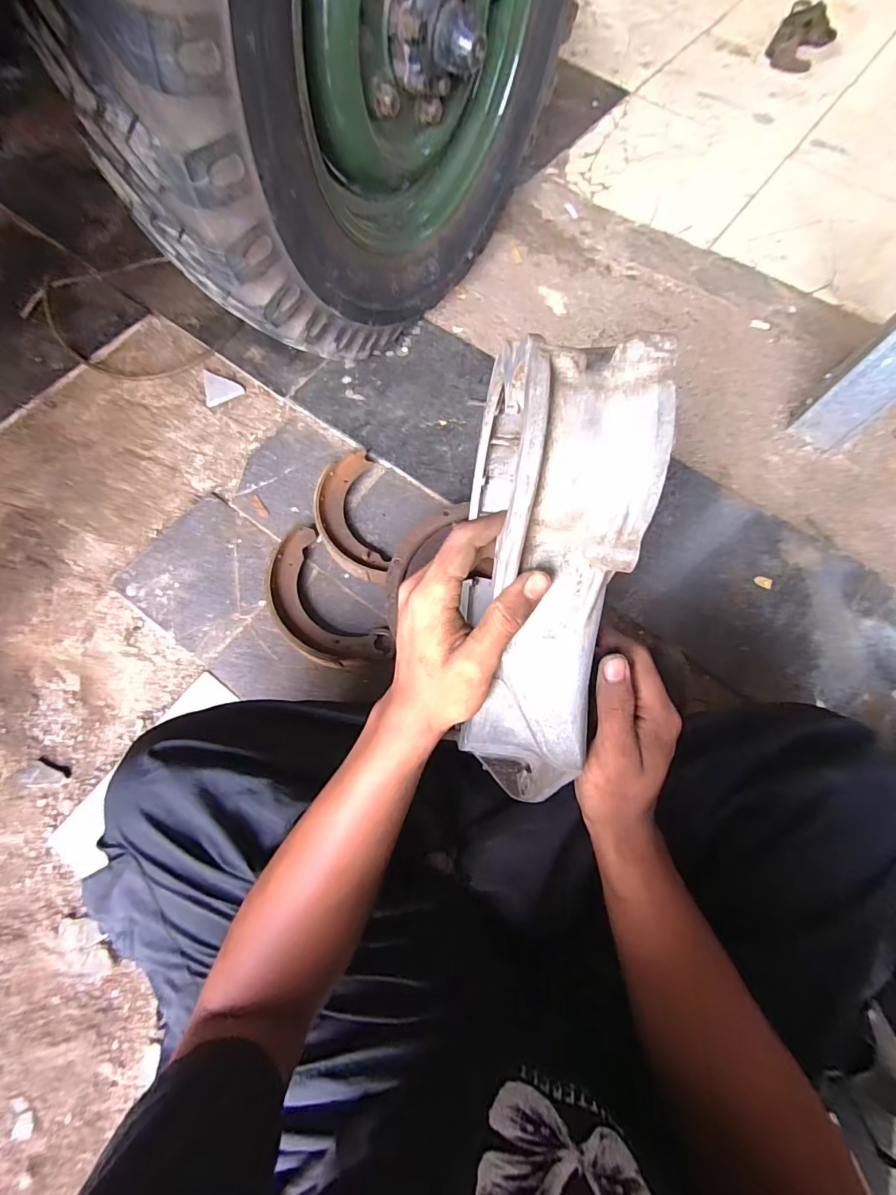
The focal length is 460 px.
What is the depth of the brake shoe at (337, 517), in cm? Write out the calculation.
Edge pixels: (352, 451), (374, 582)
True span across the view: about 20.4 cm
Apparent span = sqrt((374 - 352)^2 + (582 - 451)^2) = 133 px
Depth = focal length * true span / apparent span = 460 * 20.4 / 133 = 70.6 cm
